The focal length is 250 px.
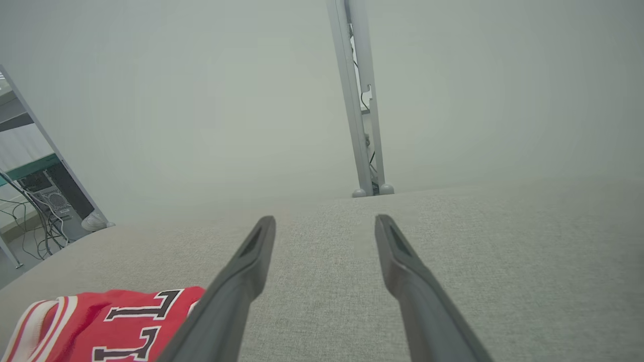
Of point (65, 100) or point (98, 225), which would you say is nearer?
point (65, 100)

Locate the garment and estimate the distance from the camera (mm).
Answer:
[100,324], 203 mm

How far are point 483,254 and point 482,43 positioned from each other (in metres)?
0.483

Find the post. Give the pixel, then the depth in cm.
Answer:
(359, 100), 59.8 cm

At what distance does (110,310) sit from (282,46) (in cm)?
57.7

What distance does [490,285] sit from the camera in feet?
0.678

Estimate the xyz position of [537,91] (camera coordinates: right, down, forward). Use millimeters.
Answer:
(461, -236, 508)

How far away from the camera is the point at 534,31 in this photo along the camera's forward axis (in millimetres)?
461

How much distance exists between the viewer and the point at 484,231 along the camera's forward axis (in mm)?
266

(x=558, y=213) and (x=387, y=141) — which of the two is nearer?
(x=558, y=213)

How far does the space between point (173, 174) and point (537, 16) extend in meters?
0.982

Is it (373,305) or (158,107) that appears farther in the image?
(158,107)

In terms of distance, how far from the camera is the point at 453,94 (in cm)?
54.5

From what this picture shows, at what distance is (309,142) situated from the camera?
0.656m

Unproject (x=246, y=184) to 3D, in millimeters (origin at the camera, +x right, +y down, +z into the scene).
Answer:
(-226, -53, 751)

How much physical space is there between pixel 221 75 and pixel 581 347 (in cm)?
74.5

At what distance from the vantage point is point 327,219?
1.155 feet

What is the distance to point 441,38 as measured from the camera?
501mm

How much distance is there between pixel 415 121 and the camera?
1.938 feet
